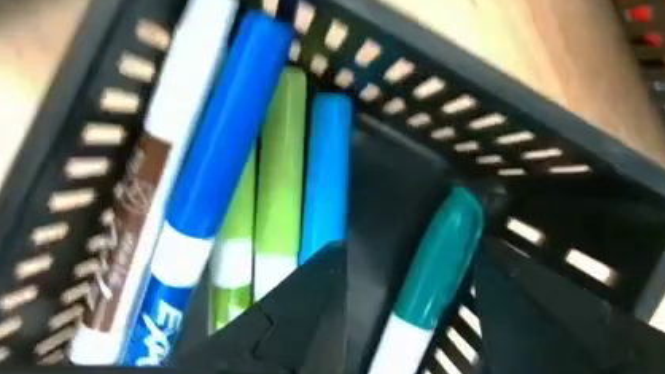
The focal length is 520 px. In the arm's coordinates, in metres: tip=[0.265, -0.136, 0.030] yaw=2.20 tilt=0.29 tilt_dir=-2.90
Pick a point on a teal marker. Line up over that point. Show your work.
Teal marker: at (422, 287)
Going straight down, the gripper lands at: (384, 229)
Error right in the image ~ 0.008 m
Error up in the image ~ -0.012 m
Image right, in the arm's axes = (cos(yaw), sin(yaw)) = (cos(2.20), sin(2.20)) = (-0.589, 0.808)
Image up, in the arm's axes = (-sin(yaw), cos(yaw)) = (-0.808, -0.589)
Move = error right * image right + error up * image up = 0.008 * (-0.589, 0.808) + (-0.012) * (-0.808, -0.589) = (0.005, 0.014) m
New position = tip + move = (0.265, -0.136) + (0.005, 0.014) = (0.270, -0.122) m
Length of the move = sqrt(0.005**2 + 0.014**2) = 0.015 m
Already lined up (within 0.02 m)? 0.015 < 0.02, so yes
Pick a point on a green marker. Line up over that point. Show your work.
Green marker: at (276, 185)
Going straight down, the gripper lands at: (384, 229)
Error right in the image ~ -0.027 m
Error up in the image ~ 0.015 m
Image right, in the arm's axes = (cos(yaw), sin(yaw)) = (cos(2.20), sin(2.20)) = (-0.589, 0.808)
Image up, in the arm's axes = (-sin(yaw), cos(yaw)) = (-0.808, -0.589)
Move = error right * image right + error up * image up = -0.027 * (-0.589, 0.808) + 0.015 * (-0.808, -0.589) = (0.004, -0.031) m
New position = tip + move = (0.265, -0.136) + (0.004, -0.031) = (0.269, -0.167) m
Length of the move = sqrt(0.004**2 + (-0.031)**2) = 0.031 m
Already lined up (within 0.02 m)? 0.031 >= 0.02, so no
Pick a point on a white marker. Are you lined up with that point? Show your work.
White marker: at (148, 207)
Going straight down, the gripper lands at: (384, 229)
Error right in the image ~ -0.053 m
Error up in the image ~ 0.012 m
Image right, in the arm's axes = (cos(yaw), sin(yaw)) = (cos(2.20), sin(2.20)) = (-0.589, 0.808)
Image up, in the arm's axes = (-sin(yaw), cos(yaw)) = (-0.808, -0.589)
Move = error right * image right + error up * image up = -0.053 * (-0.589, 0.808) + 0.012 * (-0.808, -0.589) = (0.022, -0.050) m
New position = tip + move = (0.265, -0.136) + (0.022, -0.050) = (0.287, -0.186) m
Length of the move = sqrt(0.022**2 + (-0.050)**2) = 0.055 m
Lined up (within 0.02 m)? 0.055 >= 0.02, so no
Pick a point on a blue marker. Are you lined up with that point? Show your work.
Blue marker: at (212, 185)
Going straight down, the gripper lands at: (384, 229)
Error right in the image ~ -0.040 m
Error up in the image ~ 0.017 m
Image right, in the arm's axes = (cos(yaw), sin(yaw)) = (cos(2.20), sin(2.20)) = (-0.589, 0.808)
Image up, in the arm's axes = (-sin(yaw), cos(yaw)) = (-0.808, -0.589)
Move = error right * image right + error up * image up = -0.040 * (-0.589, 0.808) + 0.017 * (-0.808, -0.589) = (0.010, -0.042) m
New position = tip + move = (0.265, -0.136) + (0.010, -0.042) = (0.275, -0.178) m
Length of the move = sqrt(0.010**2 + (-0.042)**2) = 0.043 m
Lined up (within 0.02 m)? 0.043 >= 0.02, so no
